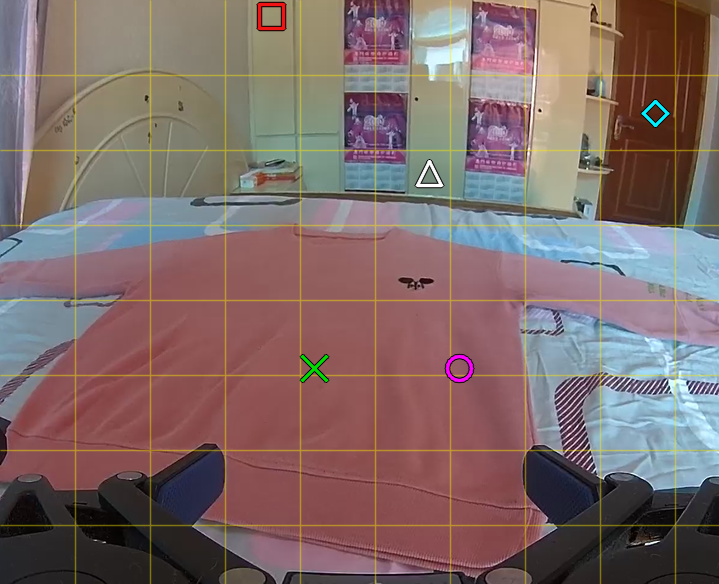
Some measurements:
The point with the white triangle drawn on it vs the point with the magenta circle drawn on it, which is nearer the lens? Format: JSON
{"result": "point with the magenta circle drawn on it"}

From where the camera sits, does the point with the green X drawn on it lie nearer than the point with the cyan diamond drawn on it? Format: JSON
{"result": true}

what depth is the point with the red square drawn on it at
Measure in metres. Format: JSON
{"result_m": 2.45}

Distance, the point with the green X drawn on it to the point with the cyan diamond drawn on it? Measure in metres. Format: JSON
{"result_m": 3.53}

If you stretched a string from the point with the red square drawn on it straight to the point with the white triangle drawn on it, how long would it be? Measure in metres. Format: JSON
{"result_m": 1.46}

